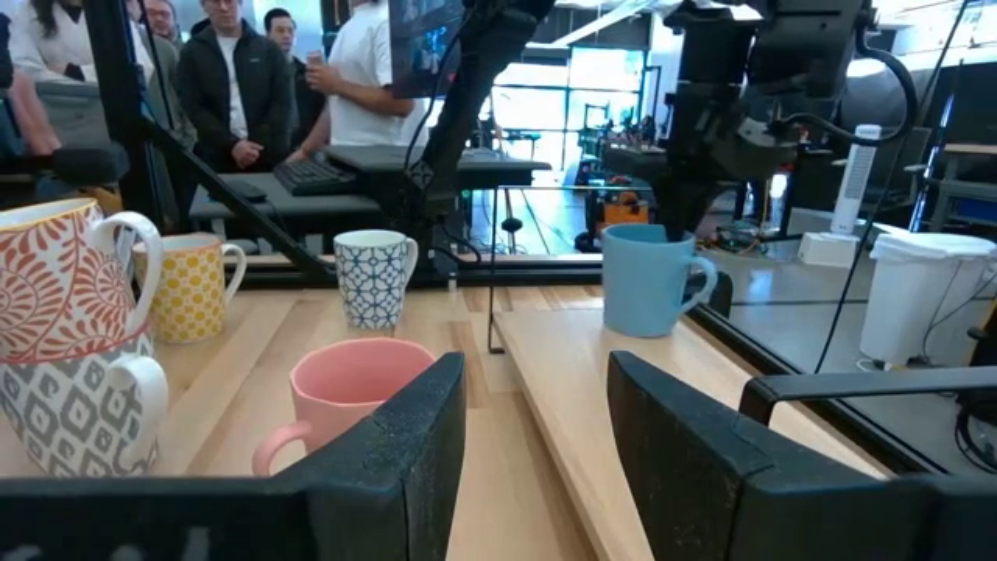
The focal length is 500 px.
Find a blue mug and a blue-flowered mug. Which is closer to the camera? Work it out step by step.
Blue mug: at (648, 262), depth ≈ 47.3 cm
Blue-flowered mug: at (376, 251), depth ≈ 56.0 cm
Comparison: 47.3 < 56.0
Closer: blue mug
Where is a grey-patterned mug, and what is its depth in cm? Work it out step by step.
Pixel: (84, 402)
Endpoints: (17, 433), (166, 394)
Apparent size = √((166 - 17)² + (433 - 394)²) = 154 px
Real size ≈ 9.1 cm
Depth = focal length × real size / apparent size = 500 × 9.1 / 154 = 29.5 cm
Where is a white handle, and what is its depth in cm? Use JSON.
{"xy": [136, 371], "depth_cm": 30.8}
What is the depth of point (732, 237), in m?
4.54
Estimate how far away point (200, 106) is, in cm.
232.9
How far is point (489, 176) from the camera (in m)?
1.14
